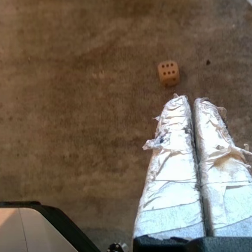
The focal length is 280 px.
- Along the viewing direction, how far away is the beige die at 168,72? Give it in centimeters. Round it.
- 70 centimeters
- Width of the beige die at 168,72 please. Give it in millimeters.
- 55 millimeters
